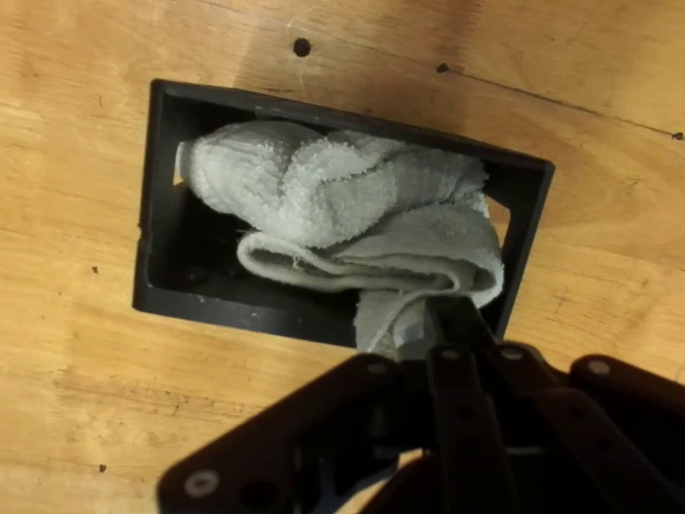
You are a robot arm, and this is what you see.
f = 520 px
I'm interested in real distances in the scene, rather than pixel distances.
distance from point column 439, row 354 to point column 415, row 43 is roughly 213 millimetres
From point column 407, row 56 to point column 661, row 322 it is 236 millimetres.
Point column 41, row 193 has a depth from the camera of 309 millimetres.
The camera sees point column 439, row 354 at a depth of 126 millimetres.
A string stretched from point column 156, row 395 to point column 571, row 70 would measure 323 millimetres.
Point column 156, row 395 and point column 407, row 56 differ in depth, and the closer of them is point column 407, row 56.
